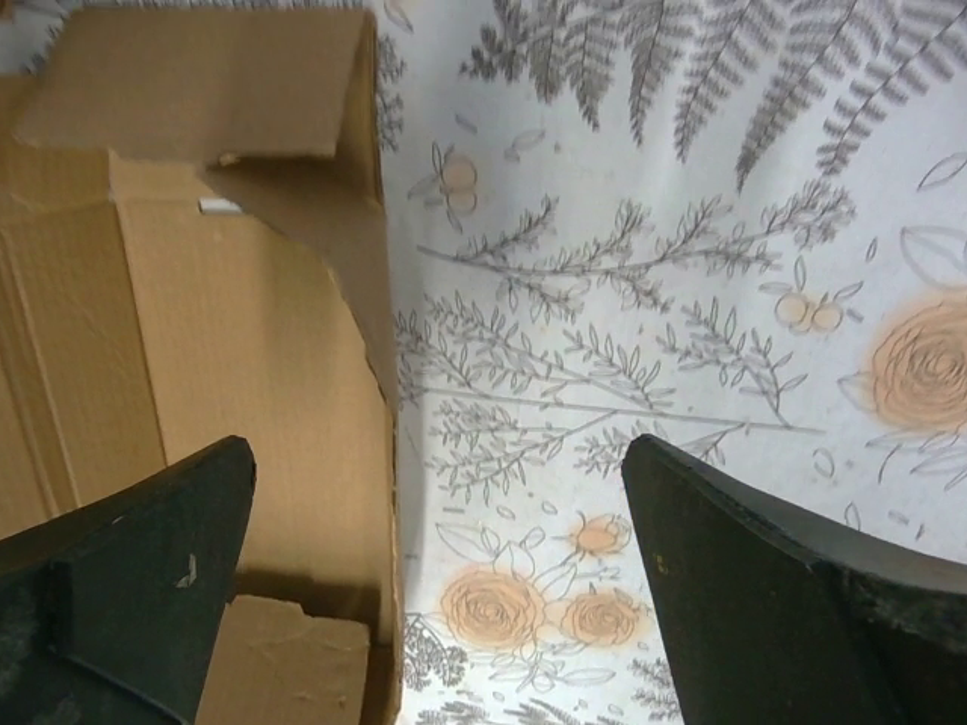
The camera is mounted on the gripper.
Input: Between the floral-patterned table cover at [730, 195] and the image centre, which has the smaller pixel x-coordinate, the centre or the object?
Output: the centre
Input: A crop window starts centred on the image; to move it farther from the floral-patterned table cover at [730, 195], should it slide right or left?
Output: left
